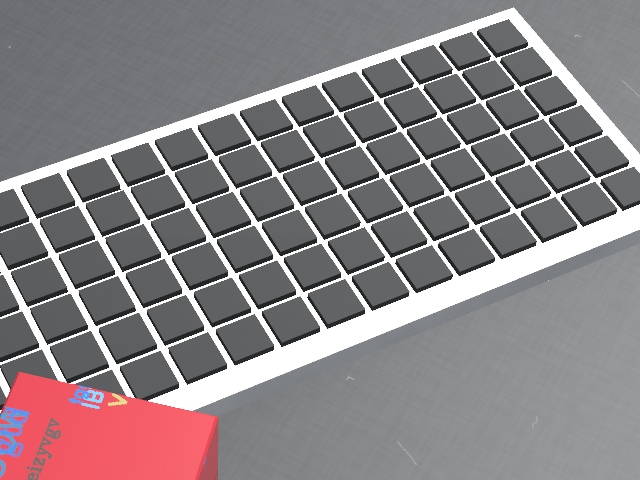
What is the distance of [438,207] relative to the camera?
648 millimetres

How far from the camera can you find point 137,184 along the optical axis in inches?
25.65

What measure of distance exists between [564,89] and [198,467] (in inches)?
11.32

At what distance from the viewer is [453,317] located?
2.072ft

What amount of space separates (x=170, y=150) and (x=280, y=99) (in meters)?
0.055

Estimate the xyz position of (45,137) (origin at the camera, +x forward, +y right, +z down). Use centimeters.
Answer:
(68.4, -11.3, -4.2)

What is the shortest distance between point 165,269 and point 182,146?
0.063 meters

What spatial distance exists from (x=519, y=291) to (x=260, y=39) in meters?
0.172

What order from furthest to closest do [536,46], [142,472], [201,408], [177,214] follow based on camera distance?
[536,46] → [177,214] → [201,408] → [142,472]

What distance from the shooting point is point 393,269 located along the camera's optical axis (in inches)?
24.70

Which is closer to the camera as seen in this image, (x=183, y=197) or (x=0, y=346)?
(x=0, y=346)

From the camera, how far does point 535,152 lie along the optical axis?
67.0 centimetres

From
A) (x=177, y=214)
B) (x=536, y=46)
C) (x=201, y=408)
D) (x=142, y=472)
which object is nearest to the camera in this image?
(x=142, y=472)

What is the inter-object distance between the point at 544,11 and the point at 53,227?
0.835 ft

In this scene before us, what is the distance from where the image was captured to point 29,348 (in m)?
0.597

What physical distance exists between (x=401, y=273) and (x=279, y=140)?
0.080 meters

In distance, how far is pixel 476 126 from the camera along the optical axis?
677mm

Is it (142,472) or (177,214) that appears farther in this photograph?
(177,214)

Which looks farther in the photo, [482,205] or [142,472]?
[482,205]

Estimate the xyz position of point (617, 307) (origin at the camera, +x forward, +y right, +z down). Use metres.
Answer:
(0.643, 0.116, 0.026)

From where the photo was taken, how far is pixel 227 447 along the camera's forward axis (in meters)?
0.593

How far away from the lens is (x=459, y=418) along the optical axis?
0.607 m

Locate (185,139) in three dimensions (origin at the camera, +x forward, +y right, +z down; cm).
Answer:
(66.4, -5.4, -4.0)
